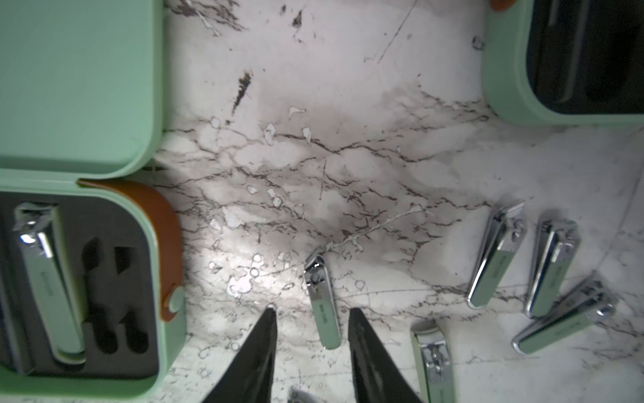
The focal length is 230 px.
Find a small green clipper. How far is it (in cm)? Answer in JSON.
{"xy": [557, 237], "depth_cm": 11.6}
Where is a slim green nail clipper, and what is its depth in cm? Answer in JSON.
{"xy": [57, 287], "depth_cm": 10.9}
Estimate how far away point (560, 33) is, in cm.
9.3
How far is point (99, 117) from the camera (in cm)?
11.0
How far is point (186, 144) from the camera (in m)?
0.114
